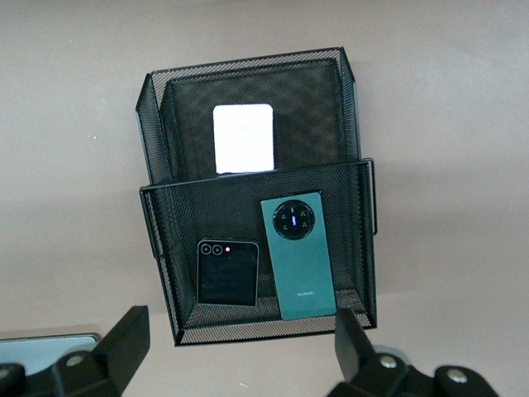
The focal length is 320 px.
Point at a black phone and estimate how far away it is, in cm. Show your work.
Location: (228, 262)
Edge pixels: (225, 305), (228, 239)
Span in the image = sqrt((228 - 225)**2 + (305 - 239)**2) = 66 px
Actual span ~ 8.6 cm
Distance = focal length * actual span / span in the image = 320 * 8.6 / 66 = 41.7 cm
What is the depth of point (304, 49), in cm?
45.5
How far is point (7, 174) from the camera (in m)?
0.505
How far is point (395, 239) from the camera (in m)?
0.508
